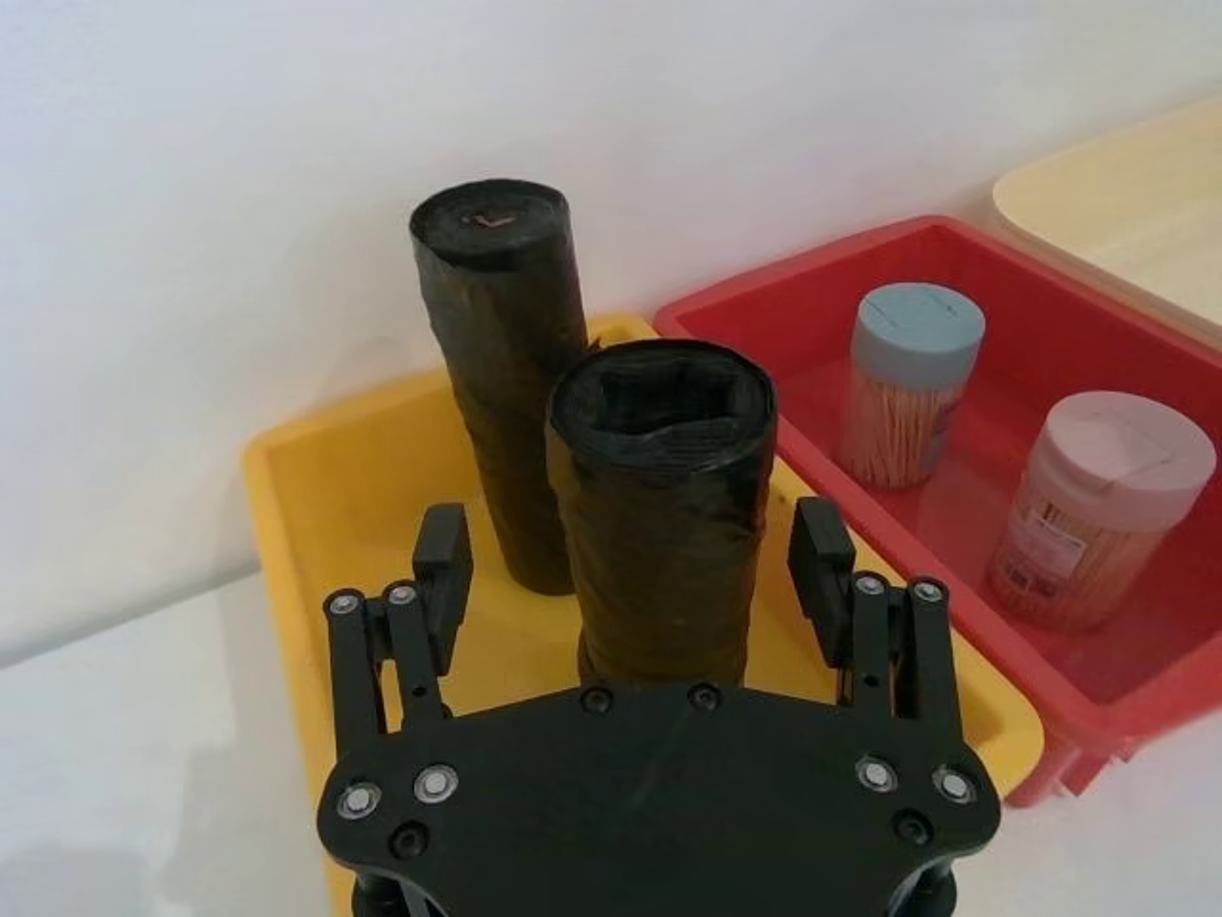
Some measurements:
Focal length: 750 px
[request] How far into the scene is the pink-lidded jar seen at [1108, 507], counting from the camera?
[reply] 24.4 centimeters.
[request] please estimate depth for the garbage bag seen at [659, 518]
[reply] Close to 15.1 centimeters.
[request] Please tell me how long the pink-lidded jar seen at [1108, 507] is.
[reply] Looks like 9.2 centimeters.
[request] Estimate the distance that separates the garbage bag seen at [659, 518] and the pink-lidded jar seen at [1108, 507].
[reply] approx 18.0 centimeters
